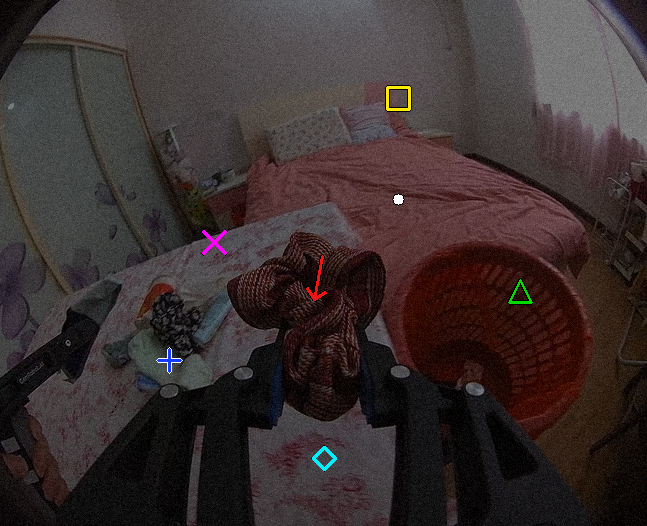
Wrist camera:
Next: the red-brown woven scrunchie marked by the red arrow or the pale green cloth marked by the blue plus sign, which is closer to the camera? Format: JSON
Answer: {"answer": "red-brown woven scrunchie"}
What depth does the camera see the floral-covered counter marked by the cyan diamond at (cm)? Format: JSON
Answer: {"answer_cm": 15.9}
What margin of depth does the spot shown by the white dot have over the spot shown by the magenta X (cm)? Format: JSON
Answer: {"answer_cm": 54.1}
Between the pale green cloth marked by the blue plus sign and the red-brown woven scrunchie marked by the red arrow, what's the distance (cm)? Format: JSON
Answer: {"answer_cm": 23.8}
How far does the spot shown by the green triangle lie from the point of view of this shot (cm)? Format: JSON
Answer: {"answer_cm": 30.5}
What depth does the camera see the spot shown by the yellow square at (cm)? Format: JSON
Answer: {"answer_cm": 203.4}
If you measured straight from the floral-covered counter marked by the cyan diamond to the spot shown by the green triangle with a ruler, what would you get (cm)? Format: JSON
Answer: {"answer_cm": 36.5}
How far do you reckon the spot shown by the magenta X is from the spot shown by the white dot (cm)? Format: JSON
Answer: {"answer_cm": 81.8}
